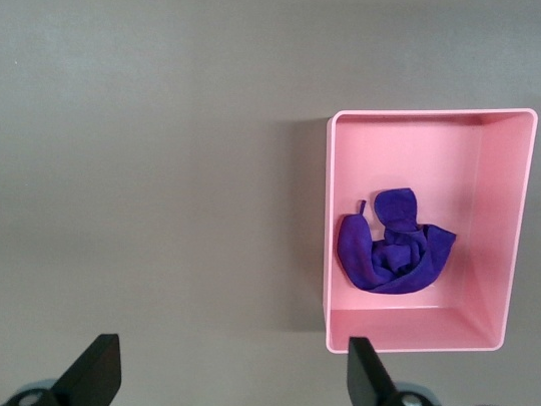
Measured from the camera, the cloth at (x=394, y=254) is 55.3 cm away.
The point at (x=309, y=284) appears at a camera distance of 61.1 cm.
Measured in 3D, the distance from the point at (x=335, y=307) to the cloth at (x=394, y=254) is 13.6 cm.
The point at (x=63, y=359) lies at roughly 64.0 cm from the camera.
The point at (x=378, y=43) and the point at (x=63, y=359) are 69.8 cm apart.
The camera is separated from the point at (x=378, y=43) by 52.9 cm.
